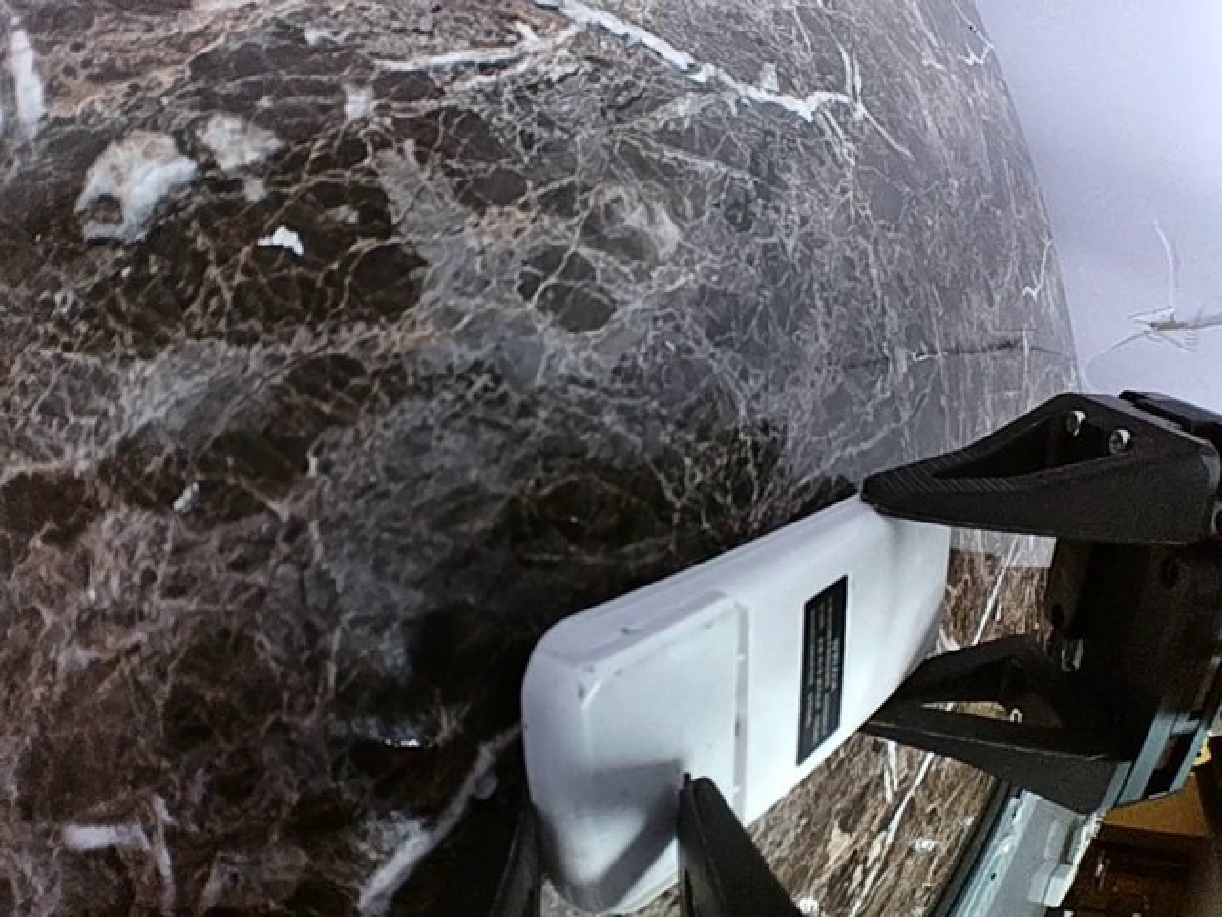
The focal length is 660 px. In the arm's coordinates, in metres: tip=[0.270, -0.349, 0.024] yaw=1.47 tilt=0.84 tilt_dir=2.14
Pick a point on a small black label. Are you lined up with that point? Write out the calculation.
Small black label: at (825, 610)
Going straight down, the gripper lands at: (610, 808)
Offset right in the image ≈ 0.047 m
Offset up in the image ≈ 0.027 m
Image right, in the arm's axes = (cos(yaw), sin(yaw)) = (cos(1.47), sin(1.47)) = (0.101, 0.995)
Image up, in the arm's axes = (-sin(yaw), cos(yaw)) = (-0.995, 0.101)
Move = offset right · image right + offset up · image up = 0.047 · (0.101, 0.995) + 0.027 · (-0.995, 0.101) = (-0.022, 0.049) m
Target = tip + move = (0.270, -0.349) + (-0.022, 0.049) = (0.248, -0.300) m
Distance to move = √((-0.022)² + 0.049²) = 0.054 m
Lined up (within 0.02 m)? 0.054 ≥ 0.02, so no
